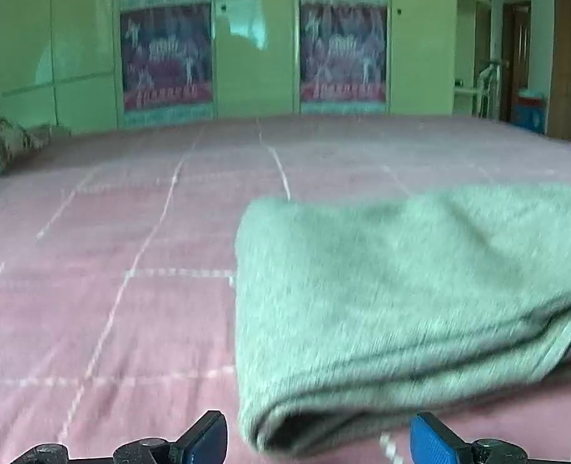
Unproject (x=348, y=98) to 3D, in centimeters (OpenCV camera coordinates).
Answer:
(28.4, -63.9, 216.2)

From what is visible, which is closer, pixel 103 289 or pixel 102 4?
pixel 103 289

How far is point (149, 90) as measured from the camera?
200.5 centimetres

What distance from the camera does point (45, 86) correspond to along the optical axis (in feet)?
6.224

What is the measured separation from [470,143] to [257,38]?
1223mm

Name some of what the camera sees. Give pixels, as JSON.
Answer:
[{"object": "bed", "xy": [40, 315]}]

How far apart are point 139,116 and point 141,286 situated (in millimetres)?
1797

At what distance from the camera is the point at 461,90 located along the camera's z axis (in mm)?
2361

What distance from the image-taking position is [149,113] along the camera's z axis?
203.8 cm

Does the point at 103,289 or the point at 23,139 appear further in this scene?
the point at 23,139

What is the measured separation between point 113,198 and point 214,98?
144.6cm

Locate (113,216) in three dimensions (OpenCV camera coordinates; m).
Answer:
(-0.244, -0.028, 0.639)

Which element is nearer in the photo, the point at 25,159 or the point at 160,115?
the point at 25,159

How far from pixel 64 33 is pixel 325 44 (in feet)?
3.898

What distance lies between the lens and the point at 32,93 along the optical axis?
1892 mm

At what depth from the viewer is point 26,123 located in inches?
75.92

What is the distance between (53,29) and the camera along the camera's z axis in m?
1.819

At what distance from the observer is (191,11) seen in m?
1.918
